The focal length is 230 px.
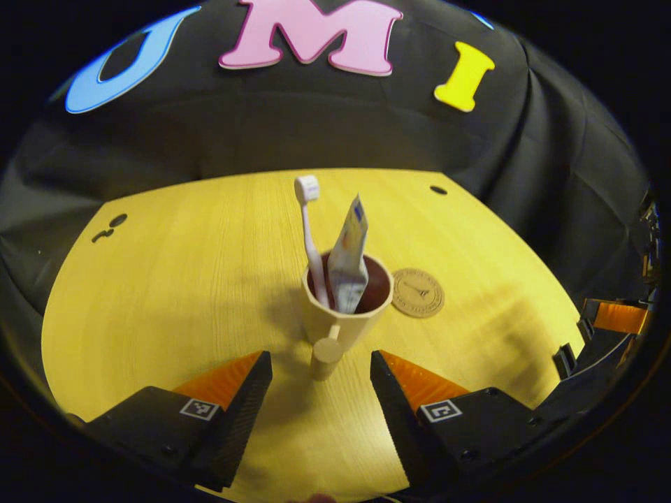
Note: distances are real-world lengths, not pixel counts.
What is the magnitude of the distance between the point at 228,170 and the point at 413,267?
1.568 ft

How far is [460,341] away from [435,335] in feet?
0.136

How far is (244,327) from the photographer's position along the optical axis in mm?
229

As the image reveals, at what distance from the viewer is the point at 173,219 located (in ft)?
1.157

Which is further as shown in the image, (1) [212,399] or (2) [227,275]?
(2) [227,275]

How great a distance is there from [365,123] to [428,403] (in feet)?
1.876

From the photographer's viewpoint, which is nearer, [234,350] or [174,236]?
[234,350]

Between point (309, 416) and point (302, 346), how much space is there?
9.0 centimetres

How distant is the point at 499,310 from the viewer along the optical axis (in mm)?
282

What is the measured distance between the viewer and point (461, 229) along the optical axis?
0.439m

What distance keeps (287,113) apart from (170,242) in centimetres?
37.7

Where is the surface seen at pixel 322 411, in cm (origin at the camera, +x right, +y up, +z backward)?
(-1.0, -18.0, -16.8)

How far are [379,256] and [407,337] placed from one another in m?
0.150

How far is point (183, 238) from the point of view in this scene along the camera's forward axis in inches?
12.59

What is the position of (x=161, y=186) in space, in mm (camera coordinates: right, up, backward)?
(-438, 194, -419)

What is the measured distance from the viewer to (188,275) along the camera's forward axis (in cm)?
26.8

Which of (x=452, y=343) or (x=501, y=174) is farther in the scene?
(x=501, y=174)

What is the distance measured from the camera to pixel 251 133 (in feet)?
1.326

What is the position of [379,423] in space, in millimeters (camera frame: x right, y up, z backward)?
(49, -198, -161)

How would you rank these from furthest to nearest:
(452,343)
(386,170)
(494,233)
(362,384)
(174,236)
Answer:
(386,170), (494,233), (174,236), (452,343), (362,384)

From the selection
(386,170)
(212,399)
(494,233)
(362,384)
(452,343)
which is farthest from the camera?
(386,170)

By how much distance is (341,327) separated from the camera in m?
0.162

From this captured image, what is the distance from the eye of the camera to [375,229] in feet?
1.296
